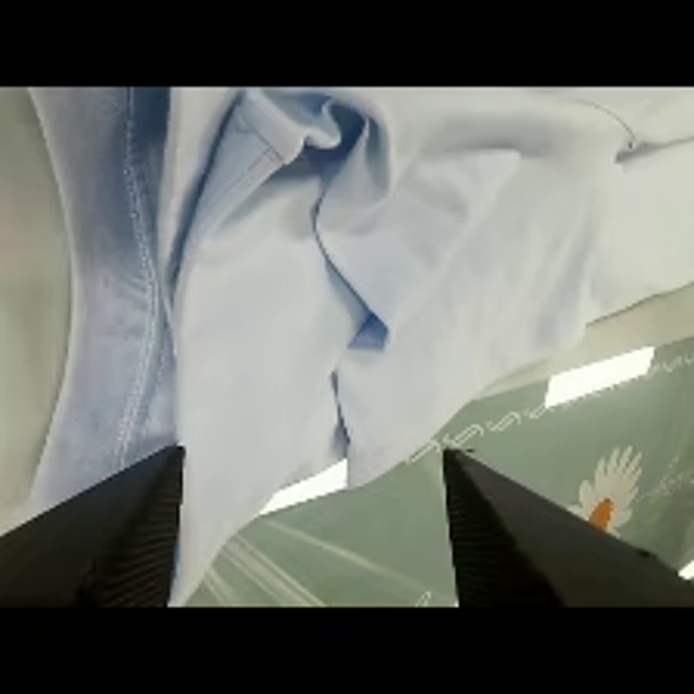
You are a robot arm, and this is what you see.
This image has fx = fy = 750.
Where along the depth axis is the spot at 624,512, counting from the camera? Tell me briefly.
Roughly 55.9 centimetres from the viewpoint.
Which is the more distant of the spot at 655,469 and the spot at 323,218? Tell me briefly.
The farther one is the spot at 655,469.
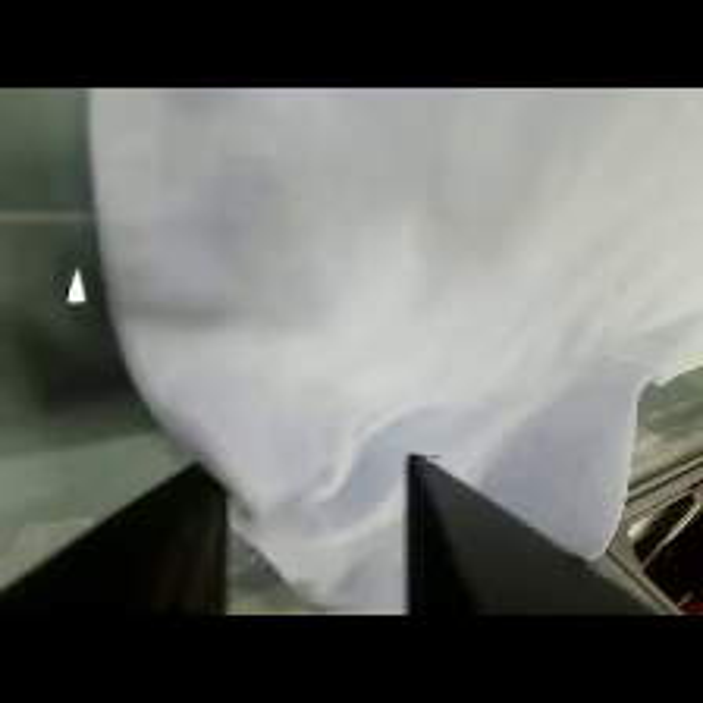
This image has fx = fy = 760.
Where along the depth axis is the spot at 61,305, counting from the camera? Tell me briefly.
Roughly 13.9 centimetres from the viewpoint.
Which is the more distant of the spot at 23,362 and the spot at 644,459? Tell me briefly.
The farther one is the spot at 644,459.
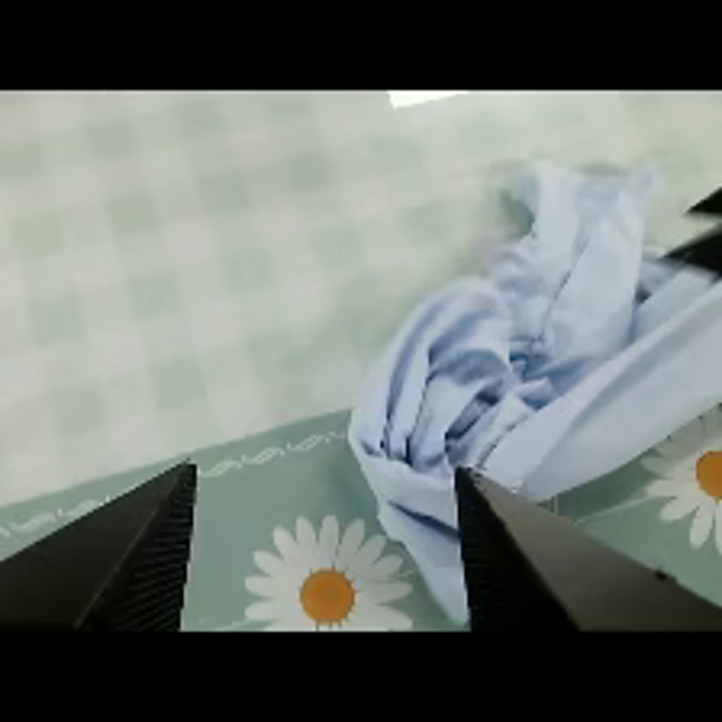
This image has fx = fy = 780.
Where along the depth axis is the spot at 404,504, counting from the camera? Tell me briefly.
Roughly 54.6 centimetres from the viewpoint.
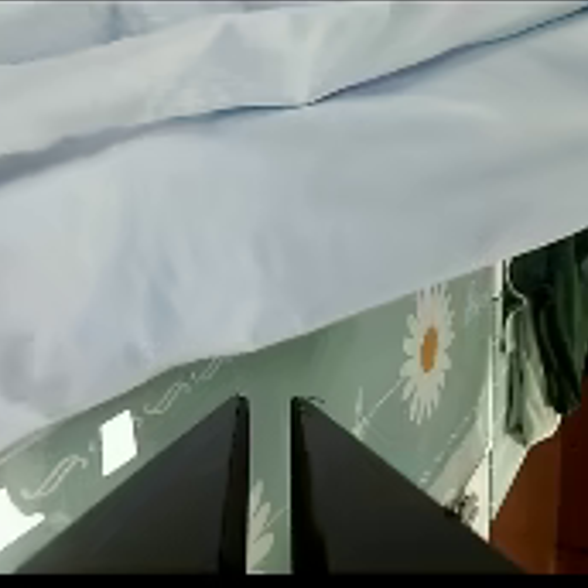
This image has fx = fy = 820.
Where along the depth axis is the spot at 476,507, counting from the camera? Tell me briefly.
Roughly 82.5 centimetres from the viewpoint.
